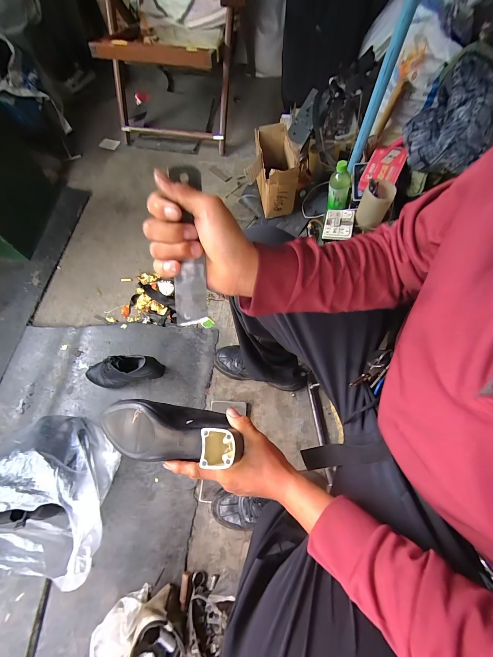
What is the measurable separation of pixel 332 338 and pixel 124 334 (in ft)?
2.172

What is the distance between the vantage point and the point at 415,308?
0.860 ft

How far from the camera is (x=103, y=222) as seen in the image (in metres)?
1.002

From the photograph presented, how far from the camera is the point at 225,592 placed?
20.38 inches

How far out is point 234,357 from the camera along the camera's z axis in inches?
28.90

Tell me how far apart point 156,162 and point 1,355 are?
2.945 ft

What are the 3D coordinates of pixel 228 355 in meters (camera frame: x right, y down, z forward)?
(-0.052, 0.079, 0.746)

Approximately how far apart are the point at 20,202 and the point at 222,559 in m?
1.094

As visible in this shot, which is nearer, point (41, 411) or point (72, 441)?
point (72, 441)

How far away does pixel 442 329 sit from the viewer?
0.235m

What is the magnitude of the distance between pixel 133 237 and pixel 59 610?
1.047 m

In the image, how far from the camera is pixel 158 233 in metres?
0.255

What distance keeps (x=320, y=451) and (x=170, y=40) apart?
44.19 inches

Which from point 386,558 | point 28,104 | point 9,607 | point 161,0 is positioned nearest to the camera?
point 386,558

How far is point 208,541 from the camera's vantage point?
0.596 m

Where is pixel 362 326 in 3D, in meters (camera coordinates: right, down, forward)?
(0.168, -0.003, 0.374)

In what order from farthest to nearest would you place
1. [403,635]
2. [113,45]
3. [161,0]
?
[113,45]
[161,0]
[403,635]

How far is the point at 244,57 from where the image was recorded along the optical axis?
0.711m

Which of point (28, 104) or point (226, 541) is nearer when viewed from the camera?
point (226, 541)

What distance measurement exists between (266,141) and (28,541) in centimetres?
112.0

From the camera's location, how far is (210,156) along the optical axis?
39.37 inches

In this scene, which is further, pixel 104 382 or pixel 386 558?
pixel 104 382

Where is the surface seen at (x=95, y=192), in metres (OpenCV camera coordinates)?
(-0.546, -0.494, 0.933)
